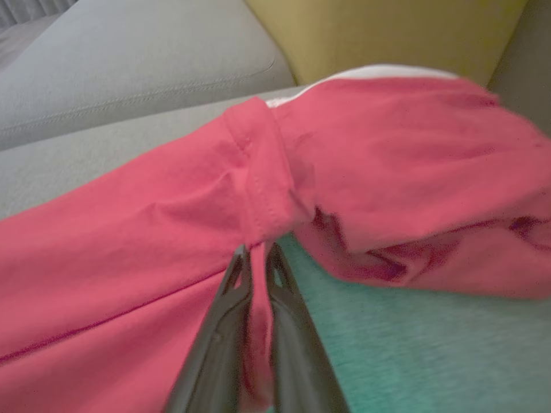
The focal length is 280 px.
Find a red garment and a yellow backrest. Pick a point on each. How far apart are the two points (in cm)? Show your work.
Red garment: pixel (429, 195), depth ≈ 11.5 cm
Yellow backrest: pixel (334, 35), depth ≈ 36.9 cm
Offset across the image ≈ 24.6 cm
Depth offset = 36.9 - 11.5 = 25.4 cm
Total distance = √(offset across the image² + depth offset²) = √(24.6² + 25.4²) = 35.4 cm
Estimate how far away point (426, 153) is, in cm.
13.1
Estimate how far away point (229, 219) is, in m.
0.128
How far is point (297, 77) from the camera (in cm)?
46.8
